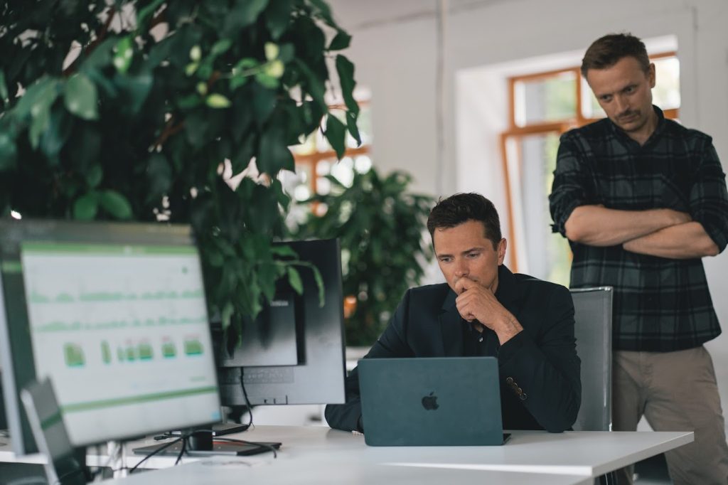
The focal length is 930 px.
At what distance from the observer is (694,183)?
9.48 feet

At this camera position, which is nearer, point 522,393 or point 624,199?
point 522,393

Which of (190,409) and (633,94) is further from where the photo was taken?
(633,94)

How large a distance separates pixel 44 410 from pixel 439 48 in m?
5.10

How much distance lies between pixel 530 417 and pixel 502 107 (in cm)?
414

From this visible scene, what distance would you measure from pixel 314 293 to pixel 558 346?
701 mm

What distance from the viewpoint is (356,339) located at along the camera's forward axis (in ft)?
18.9

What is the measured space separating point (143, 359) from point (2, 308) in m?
0.26

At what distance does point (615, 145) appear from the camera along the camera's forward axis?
291 cm

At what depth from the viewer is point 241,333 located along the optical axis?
211 centimetres

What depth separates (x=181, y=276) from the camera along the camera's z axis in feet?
5.43

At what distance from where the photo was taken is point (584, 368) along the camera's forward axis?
254 centimetres

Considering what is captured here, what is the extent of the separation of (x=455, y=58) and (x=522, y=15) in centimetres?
54

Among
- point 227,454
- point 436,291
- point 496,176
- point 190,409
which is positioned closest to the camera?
point 190,409

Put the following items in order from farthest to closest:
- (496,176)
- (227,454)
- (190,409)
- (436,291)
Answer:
(496,176), (436,291), (227,454), (190,409)

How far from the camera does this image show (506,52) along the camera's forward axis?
5793mm

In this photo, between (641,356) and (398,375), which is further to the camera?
(641,356)

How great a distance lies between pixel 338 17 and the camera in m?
6.58

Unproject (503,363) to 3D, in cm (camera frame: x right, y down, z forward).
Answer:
(34, 29, 225)

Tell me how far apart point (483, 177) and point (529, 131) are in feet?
1.42

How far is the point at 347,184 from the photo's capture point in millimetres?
6023

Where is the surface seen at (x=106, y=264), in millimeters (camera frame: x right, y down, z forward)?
(-427, 36, 1543)

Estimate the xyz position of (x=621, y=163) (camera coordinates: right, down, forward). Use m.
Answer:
(0.80, -0.25, 2.90)
